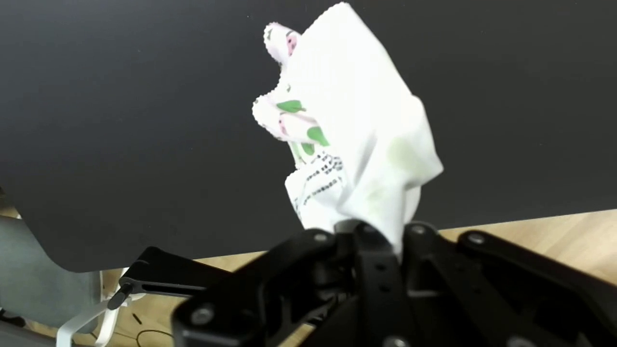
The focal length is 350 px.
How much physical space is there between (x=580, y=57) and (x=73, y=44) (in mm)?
627

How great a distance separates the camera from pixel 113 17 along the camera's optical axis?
45.6 cm

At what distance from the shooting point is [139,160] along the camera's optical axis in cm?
54.8

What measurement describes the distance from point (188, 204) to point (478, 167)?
0.433m

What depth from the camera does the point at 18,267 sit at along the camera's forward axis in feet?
4.067

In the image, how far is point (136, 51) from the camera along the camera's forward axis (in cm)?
47.1

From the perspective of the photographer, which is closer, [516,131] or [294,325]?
[294,325]

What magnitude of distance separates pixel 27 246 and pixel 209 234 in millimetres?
987

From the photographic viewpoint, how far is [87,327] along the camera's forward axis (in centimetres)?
121.7

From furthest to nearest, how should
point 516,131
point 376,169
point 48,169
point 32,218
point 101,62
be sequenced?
1. point 32,218
2. point 48,169
3. point 101,62
4. point 516,131
5. point 376,169

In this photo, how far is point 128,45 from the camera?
1.539ft

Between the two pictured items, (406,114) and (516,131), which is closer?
(406,114)

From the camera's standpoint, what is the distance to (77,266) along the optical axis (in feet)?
2.257

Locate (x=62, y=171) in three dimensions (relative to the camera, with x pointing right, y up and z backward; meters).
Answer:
(-0.409, 0.006, -0.585)

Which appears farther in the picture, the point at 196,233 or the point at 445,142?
the point at 196,233

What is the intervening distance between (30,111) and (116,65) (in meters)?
0.182

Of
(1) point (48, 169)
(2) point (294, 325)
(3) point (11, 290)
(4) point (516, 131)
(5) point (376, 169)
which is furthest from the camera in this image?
(3) point (11, 290)

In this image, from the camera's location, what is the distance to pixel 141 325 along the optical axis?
2.097m

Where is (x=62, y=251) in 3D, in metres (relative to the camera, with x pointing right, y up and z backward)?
(-0.474, -0.146, -0.677)

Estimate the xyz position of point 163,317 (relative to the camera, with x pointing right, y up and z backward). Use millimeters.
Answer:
(-849, -821, -2036)

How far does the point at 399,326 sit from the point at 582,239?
1.676 metres

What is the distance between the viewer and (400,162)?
14.1cm

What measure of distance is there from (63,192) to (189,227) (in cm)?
22.8
